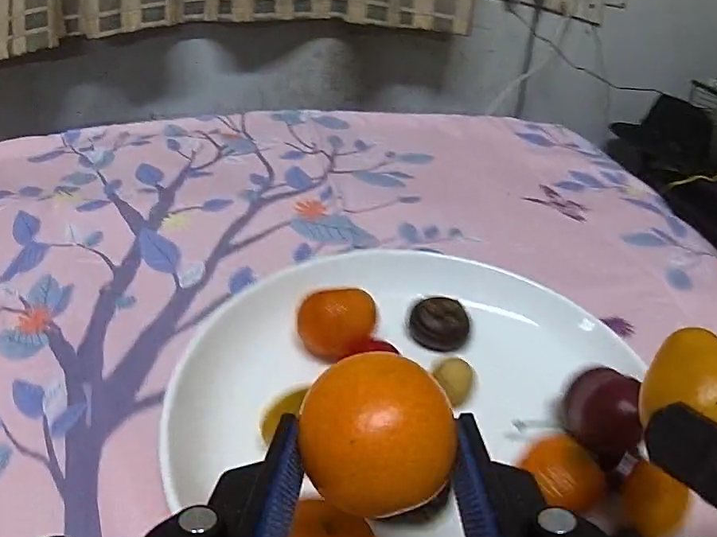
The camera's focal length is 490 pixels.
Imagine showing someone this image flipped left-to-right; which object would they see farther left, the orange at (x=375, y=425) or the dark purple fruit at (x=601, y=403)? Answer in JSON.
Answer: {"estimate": "the dark purple fruit"}
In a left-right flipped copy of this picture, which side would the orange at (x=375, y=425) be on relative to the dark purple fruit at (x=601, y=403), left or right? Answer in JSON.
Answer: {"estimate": "right"}
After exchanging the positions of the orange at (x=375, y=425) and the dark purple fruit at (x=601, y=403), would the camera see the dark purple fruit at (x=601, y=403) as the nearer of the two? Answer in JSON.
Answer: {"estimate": "yes"}
